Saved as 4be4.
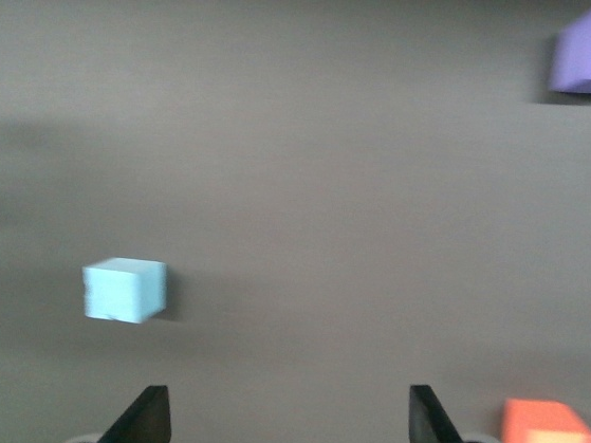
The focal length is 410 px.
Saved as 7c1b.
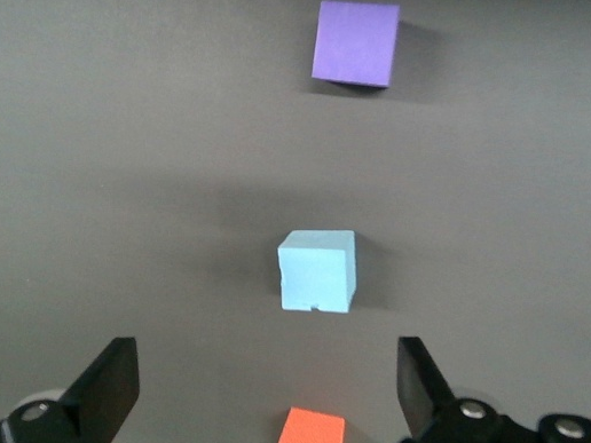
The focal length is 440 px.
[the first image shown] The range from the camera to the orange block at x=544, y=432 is 43.3cm.
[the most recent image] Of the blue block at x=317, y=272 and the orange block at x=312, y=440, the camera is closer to the blue block.
